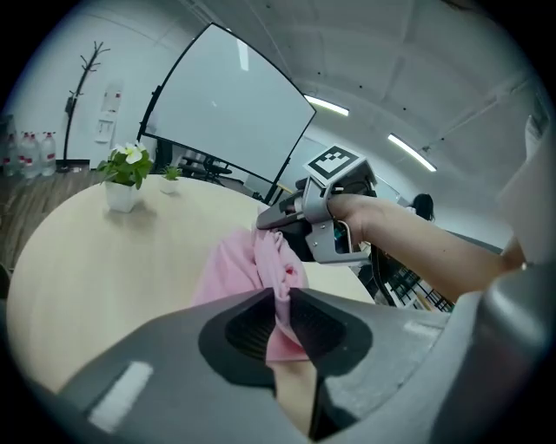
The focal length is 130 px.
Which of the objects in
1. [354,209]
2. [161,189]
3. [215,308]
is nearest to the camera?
[215,308]

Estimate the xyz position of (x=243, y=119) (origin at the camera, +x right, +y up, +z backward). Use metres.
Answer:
(-0.273, 0.801, -0.819)

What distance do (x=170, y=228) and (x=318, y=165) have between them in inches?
12.27

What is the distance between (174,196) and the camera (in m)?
0.344

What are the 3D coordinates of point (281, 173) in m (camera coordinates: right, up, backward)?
(0.014, 0.546, -1.331)

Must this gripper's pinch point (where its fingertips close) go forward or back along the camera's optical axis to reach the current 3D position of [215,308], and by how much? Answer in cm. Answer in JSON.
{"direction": "back", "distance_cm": 4.6}

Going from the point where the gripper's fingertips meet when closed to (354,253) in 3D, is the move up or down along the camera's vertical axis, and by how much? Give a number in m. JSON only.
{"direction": "up", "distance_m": 0.022}

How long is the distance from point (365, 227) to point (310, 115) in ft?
4.733

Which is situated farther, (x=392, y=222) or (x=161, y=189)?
(x=161, y=189)

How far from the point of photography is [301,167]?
3.713m

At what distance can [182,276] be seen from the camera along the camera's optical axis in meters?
0.169

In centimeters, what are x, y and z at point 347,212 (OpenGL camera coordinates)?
(8.3, 1.4, -14.9)

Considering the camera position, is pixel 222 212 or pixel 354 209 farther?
pixel 222 212

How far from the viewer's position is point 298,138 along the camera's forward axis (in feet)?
3.839

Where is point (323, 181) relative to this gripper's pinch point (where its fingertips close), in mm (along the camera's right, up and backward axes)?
(43, 104, -35)

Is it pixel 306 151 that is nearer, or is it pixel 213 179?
pixel 213 179

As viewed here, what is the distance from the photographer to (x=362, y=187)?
16.2cm

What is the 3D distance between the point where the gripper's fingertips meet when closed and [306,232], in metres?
0.097

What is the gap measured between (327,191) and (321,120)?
15.015 ft

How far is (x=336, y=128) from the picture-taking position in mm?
3161

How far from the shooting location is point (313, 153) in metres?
3.535

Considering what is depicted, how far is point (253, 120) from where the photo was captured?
0.863 meters

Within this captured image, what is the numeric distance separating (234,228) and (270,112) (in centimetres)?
105.9

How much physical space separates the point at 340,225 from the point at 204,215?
0.359 meters

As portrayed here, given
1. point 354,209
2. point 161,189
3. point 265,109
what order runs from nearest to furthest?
point 354,209
point 161,189
point 265,109

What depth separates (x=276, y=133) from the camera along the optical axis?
102.7 centimetres

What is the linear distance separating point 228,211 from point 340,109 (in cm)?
316.0
